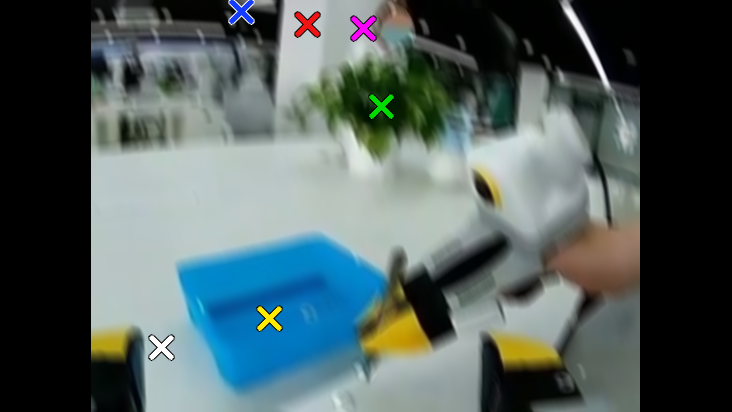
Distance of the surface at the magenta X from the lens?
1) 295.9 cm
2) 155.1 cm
1) 295.9 cm
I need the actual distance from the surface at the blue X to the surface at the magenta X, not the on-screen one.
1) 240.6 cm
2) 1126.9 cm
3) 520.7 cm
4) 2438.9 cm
1) 240.6 cm
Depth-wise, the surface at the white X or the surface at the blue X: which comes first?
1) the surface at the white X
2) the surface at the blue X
1) the surface at the white X
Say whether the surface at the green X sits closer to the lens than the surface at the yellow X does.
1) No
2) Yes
1) No
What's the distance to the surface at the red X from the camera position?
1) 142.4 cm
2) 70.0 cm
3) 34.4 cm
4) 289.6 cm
4) 289.6 cm
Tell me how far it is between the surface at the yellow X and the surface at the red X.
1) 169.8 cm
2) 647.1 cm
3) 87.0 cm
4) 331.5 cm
4) 331.5 cm
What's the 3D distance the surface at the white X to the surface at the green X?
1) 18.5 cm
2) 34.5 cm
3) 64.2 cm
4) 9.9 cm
3) 64.2 cm
